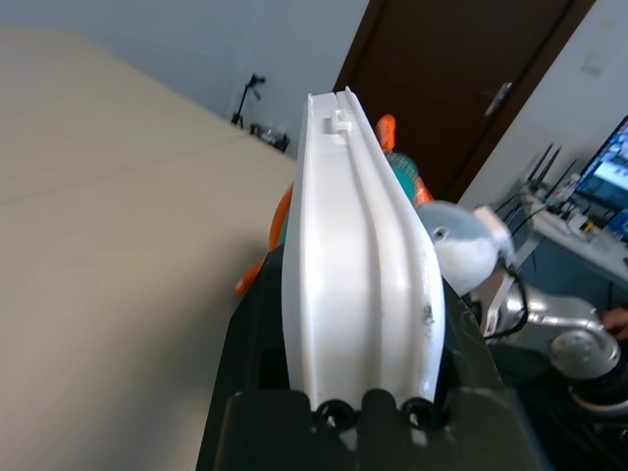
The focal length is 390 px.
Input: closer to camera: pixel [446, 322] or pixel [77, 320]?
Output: Pixel [446, 322].
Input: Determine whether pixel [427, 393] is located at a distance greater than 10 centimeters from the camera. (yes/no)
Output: No.
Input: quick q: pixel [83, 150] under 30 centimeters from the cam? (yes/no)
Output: No.
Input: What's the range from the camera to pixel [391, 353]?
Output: 7.6 centimeters.
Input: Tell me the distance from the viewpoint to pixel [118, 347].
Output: 34.5 centimeters.
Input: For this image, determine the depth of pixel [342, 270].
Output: 8.4 centimeters.
